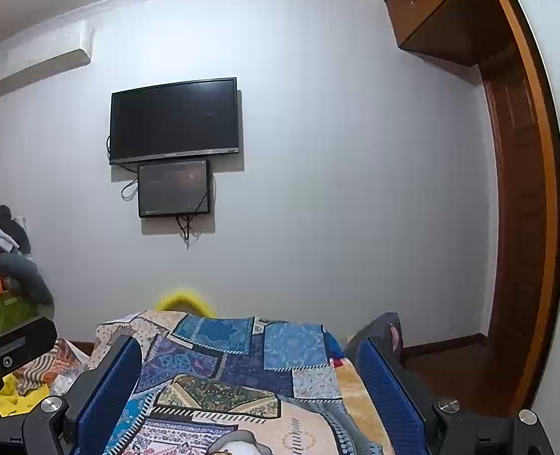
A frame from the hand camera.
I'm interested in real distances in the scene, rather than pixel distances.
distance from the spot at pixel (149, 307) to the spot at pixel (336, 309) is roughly 1.08 meters
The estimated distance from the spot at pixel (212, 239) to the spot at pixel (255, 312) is 0.48 meters.
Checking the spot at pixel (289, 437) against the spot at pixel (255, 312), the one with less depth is the spot at pixel (289, 437).
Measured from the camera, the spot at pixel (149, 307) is 1.62 meters away.
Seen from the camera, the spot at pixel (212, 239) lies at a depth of 1.65 meters.
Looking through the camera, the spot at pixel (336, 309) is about 1.74 meters away.
